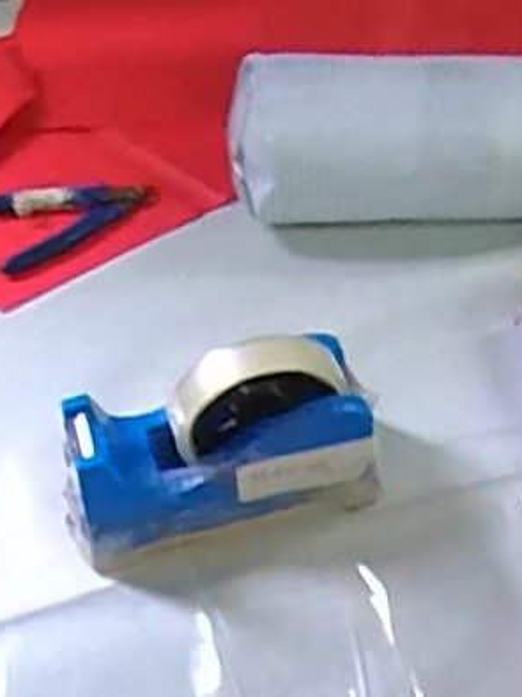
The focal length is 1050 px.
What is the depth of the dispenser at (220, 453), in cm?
53.1
